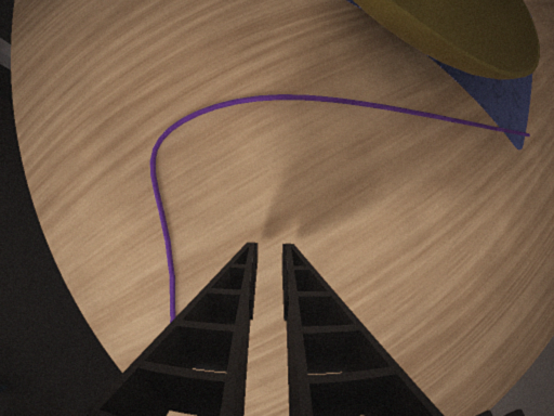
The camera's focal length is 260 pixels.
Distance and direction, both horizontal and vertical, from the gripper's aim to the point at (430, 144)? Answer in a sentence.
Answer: In the wrist camera view, aligning the jaws with the point at (430, 144) takes a move of 10.0 cm to the right and 4.7 cm up.
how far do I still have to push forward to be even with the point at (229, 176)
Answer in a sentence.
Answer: Along the gripper's pointing direction, the point at (229, 176) lies ahead of the fingertips by 2.6 cm.
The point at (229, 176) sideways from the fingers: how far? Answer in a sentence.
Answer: The arm's lateral step to align the jaws with the point at (229, 176) is 2.1 cm to the left.
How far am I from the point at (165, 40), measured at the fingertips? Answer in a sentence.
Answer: The straight-line distance between the gripper tips and the point at (165, 40) is 14.5 cm.
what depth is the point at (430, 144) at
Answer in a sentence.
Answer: The point at (430, 144) lies at roughly 14.1 cm from the camera.
